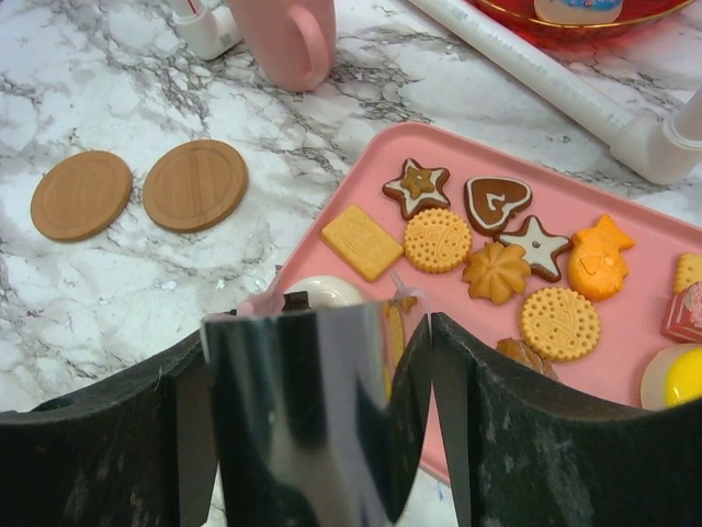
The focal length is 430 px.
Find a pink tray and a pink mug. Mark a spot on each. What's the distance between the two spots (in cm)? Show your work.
Pink tray: at (568, 205), depth ≈ 30.8 cm
Pink mug: at (289, 33), depth ≈ 32.0 cm
Difference across the image ≈ 24.2 cm
Depth difference = 32.0 - 30.8 = 1.2 cm
Straight-line distance = √(difference across the image² + depth difference²) = √(24.2² + 1.2²) = 24.2 cm
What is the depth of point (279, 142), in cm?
37.2
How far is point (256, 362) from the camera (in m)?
0.09
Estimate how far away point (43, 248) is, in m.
0.36
